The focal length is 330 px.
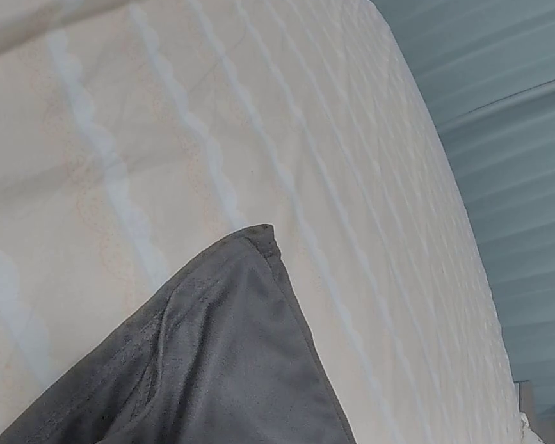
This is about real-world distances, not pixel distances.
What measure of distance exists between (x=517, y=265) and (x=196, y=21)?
1.428 meters

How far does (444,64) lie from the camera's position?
1.202m

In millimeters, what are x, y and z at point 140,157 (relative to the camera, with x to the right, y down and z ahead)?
(-84, -42, 203)

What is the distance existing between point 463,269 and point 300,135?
59.5 centimetres

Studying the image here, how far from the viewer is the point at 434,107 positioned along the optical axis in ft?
4.121

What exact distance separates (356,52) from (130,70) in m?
0.530

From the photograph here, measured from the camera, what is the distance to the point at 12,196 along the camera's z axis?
0.140 m

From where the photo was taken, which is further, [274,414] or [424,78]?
[424,78]

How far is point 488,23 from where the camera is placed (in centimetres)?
107.2

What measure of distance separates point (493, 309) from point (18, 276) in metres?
1.188

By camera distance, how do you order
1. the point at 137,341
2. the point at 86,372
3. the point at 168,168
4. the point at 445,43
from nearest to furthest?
the point at 86,372, the point at 137,341, the point at 168,168, the point at 445,43

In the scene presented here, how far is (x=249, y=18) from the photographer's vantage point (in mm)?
369

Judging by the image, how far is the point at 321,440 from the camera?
215mm

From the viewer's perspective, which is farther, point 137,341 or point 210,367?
point 210,367

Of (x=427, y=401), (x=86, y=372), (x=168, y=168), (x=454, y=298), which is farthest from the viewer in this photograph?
(x=454, y=298)

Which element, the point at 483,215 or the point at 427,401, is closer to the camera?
the point at 427,401

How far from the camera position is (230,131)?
27.2cm

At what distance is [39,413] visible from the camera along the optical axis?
0.109 metres

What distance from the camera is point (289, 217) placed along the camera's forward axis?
0.945 ft

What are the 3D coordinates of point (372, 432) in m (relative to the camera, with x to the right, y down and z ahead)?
(0.092, 0.200, 0.269)

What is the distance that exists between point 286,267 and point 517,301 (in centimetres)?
142.0

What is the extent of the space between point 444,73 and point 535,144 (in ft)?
1.439

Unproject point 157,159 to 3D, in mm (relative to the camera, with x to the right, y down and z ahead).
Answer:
(-76, -42, 212)
